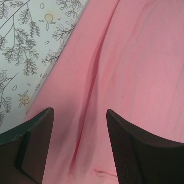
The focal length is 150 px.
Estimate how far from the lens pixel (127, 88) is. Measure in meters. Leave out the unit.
0.223
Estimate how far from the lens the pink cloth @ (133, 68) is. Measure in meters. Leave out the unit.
0.226
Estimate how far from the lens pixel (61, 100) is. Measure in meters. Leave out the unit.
0.173
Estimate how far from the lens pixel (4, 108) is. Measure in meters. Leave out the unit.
0.146
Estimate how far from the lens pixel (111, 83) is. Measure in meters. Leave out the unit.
0.207
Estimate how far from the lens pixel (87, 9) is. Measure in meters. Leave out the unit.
0.183
